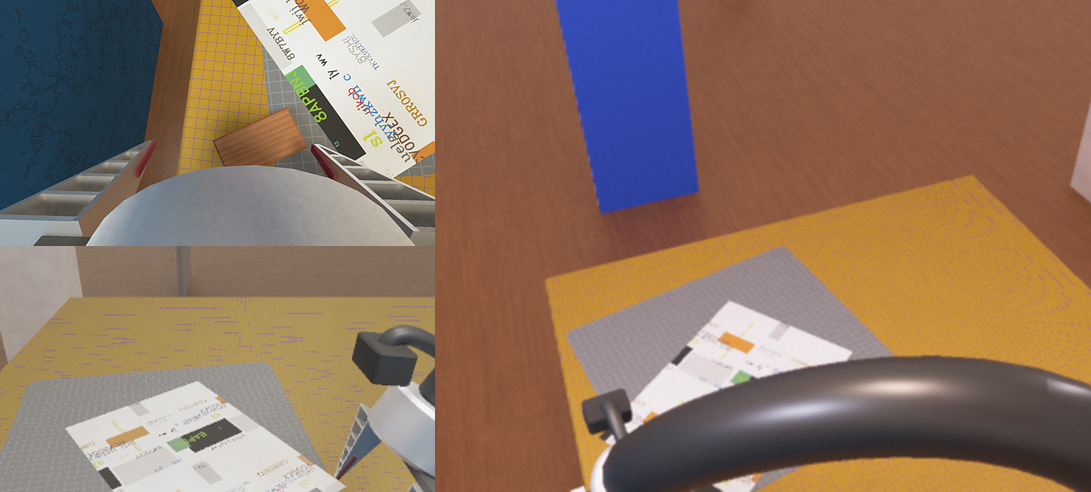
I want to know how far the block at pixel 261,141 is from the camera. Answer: 17.2 centimetres
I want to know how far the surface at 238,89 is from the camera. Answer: 20.3 centimetres
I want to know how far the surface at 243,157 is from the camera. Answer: 17.1 centimetres
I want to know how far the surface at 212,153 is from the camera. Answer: 19.6 centimetres
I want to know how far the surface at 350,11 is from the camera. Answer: 20.5 centimetres
